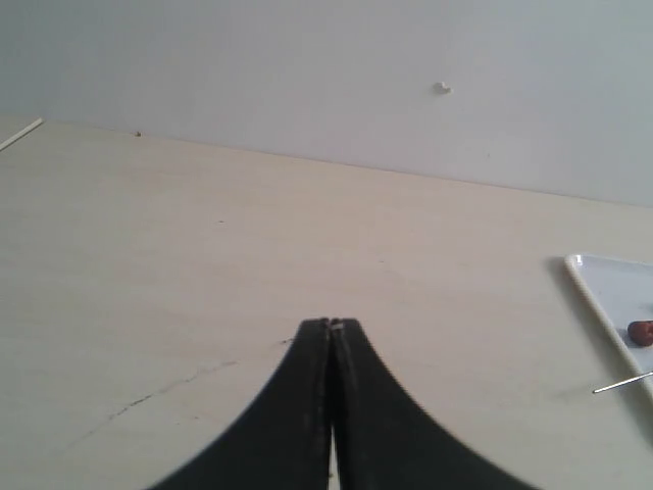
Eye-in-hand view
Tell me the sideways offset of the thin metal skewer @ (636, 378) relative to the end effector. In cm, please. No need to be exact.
24 centimeters right
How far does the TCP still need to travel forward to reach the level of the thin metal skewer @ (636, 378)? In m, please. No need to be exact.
0.23 meters
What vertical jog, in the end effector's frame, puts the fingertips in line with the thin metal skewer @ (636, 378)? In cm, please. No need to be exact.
18 centimeters down
